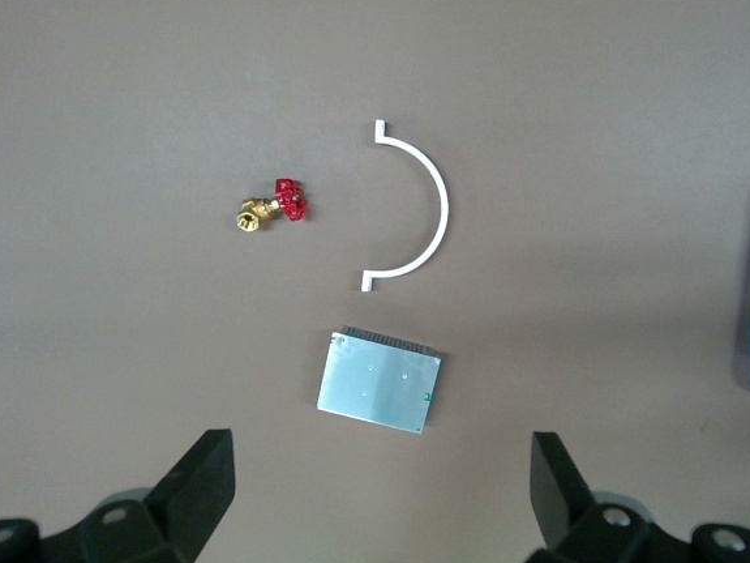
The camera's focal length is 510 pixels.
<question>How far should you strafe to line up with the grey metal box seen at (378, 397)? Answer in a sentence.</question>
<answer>The side offset from the fingertips to the grey metal box seen at (378, 397) works out to 3.2cm to the left.</answer>
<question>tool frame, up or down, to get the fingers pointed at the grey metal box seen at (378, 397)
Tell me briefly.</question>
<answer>It's down in the gripper's frame.</answer>
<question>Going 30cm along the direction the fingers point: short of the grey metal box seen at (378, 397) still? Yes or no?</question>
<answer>yes</answer>
